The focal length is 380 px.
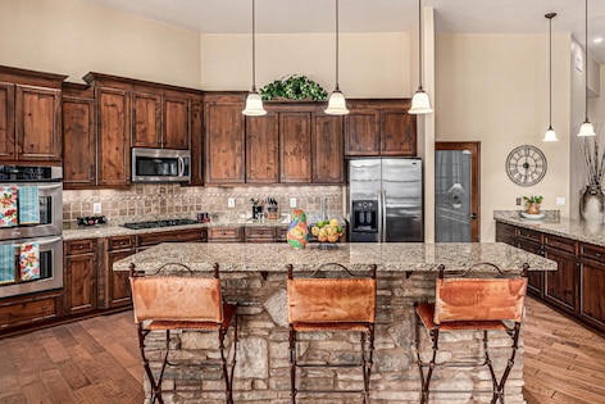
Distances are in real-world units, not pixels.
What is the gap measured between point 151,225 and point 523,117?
17.5 feet

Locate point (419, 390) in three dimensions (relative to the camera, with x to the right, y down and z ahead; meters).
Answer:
(0.76, 1.21, 2.51)

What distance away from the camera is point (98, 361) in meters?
3.35

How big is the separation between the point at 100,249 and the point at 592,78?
8.15 meters

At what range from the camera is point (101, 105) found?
4445mm

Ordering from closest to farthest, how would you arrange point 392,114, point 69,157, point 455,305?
1. point 455,305
2. point 69,157
3. point 392,114

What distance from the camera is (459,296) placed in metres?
2.00

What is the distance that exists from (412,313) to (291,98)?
350 cm

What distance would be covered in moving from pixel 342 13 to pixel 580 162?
4377 mm

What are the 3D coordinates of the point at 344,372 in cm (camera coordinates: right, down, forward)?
(27, 110, 253)

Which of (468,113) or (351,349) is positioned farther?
(468,113)

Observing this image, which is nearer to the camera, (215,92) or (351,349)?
(351,349)

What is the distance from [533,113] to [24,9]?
21.6 feet

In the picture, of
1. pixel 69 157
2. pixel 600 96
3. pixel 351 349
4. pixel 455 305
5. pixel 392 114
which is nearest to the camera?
pixel 455 305

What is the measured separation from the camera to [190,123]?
16.8 feet

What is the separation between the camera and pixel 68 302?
4.10m

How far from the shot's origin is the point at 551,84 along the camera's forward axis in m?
5.29

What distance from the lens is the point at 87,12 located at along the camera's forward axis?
4.62 metres

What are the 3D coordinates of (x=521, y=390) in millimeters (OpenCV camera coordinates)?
(1402, 1200, 2457)

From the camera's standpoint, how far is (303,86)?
5155mm

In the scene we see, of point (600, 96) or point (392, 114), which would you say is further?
point (600, 96)

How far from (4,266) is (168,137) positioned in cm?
216

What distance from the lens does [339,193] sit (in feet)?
18.4
